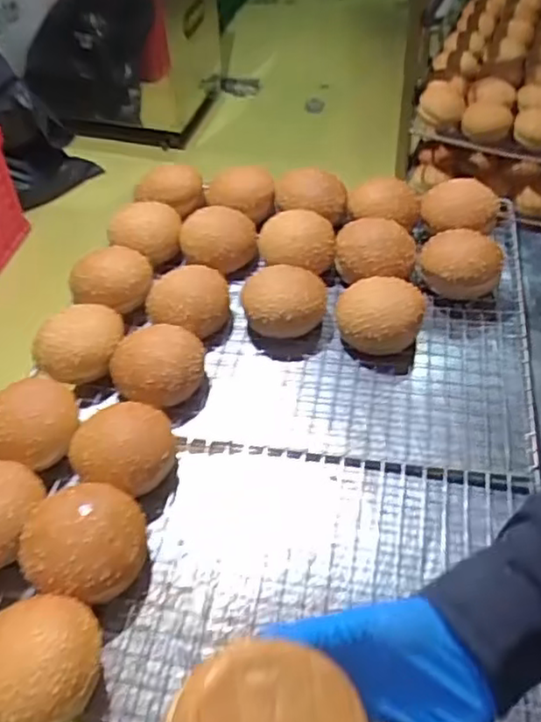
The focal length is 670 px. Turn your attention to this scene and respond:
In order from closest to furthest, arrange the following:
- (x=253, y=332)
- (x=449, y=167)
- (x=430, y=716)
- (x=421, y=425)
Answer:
(x=430, y=716), (x=421, y=425), (x=253, y=332), (x=449, y=167)

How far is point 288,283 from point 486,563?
0.41m

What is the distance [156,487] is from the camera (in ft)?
2.07

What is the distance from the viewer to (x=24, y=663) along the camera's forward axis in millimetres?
487

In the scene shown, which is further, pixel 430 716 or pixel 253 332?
pixel 253 332

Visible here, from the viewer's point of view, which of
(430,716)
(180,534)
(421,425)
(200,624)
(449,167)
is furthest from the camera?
(449,167)

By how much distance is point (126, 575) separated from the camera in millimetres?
550

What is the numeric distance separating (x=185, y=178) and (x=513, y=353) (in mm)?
494

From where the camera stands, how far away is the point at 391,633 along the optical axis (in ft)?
1.21

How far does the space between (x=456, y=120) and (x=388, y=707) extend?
4.138 feet

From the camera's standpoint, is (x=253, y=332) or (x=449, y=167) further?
(x=449, y=167)

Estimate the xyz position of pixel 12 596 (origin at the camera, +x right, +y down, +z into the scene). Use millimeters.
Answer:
(-217, 197, 583)

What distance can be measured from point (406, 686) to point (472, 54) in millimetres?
1390

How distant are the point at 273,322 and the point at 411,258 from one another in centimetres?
18.8

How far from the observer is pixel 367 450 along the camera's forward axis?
0.66m

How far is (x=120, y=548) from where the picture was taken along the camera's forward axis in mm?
557

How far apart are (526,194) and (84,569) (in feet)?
4.02

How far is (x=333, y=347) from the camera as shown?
0.75 m

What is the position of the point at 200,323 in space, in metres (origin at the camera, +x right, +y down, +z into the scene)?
(-0.079, -0.043, 0.764)

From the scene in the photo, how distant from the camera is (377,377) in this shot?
28.47 inches

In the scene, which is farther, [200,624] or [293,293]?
[293,293]

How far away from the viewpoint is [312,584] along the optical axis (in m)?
0.58

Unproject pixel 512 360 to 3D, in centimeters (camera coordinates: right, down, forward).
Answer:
(25.8, -0.1, 71.7)
